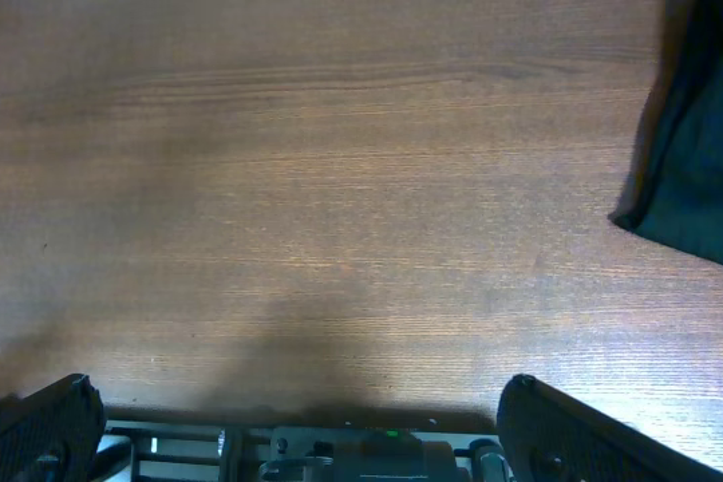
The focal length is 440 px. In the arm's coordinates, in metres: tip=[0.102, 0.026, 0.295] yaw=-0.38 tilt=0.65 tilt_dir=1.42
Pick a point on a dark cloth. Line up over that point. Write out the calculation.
Dark cloth: pixel (678, 216)
Going straight down, the gripper lands at: (355, 345)
Gap right in the picture: about 0.258 m
Gap up in the picture: about 0.104 m
Picture right, in the arm's axes = (cos(yaw), sin(yaw)) = (cos(-0.38), sin(-0.38)) = (0.929, -0.371)
Picture up, in the arm's axes = (-sin(yaw), cos(yaw)) = (0.371, 0.929)
Move = gap right * picture right + gap up * picture up = 0.258 * (0.929, -0.371) + 0.104 * (0.371, 0.929) = (0.278, 0.001) m
New position = tip + move = (0.102, 0.026) + (0.278, 0.001) = (0.380, 0.027) m
Length of the move = sqrt(0.278^2 + 0.001^2) = 0.278 m
Lined up before the move (within 0.02 m)? 0.278 >= 0.02, so no
